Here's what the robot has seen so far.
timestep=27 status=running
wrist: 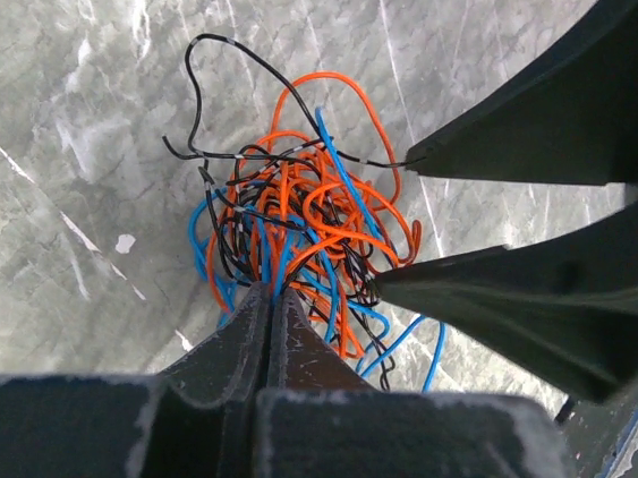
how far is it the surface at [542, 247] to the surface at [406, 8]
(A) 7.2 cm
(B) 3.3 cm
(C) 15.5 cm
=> C
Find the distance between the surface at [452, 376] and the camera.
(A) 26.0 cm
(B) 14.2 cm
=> A
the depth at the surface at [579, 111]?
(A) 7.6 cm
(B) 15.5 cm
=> B
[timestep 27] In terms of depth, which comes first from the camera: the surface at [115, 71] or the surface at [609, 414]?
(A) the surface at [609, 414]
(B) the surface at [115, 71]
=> B
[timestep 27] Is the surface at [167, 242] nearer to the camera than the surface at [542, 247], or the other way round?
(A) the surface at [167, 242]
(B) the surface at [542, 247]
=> B
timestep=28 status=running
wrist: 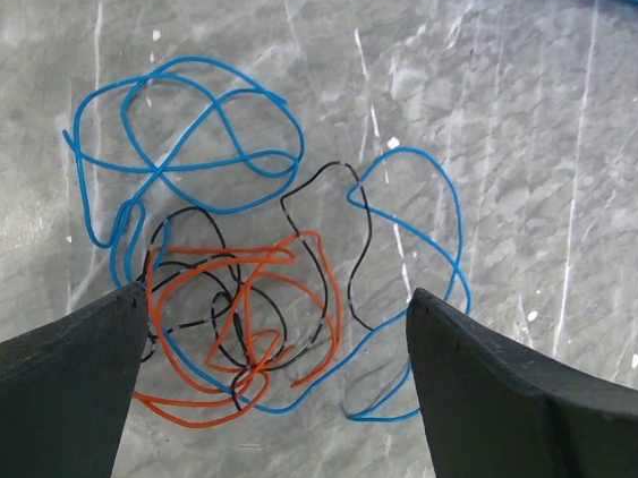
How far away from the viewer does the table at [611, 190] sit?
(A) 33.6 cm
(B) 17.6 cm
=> A
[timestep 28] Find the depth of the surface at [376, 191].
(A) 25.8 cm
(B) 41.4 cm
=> A
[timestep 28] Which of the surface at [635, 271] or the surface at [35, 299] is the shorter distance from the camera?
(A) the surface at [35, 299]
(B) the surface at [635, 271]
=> A
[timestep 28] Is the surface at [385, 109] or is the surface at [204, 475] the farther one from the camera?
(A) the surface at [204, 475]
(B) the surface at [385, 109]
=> B
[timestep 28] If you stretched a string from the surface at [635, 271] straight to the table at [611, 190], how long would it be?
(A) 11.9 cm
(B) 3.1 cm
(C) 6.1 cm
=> C
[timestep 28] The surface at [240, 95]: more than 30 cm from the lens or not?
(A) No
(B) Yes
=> A
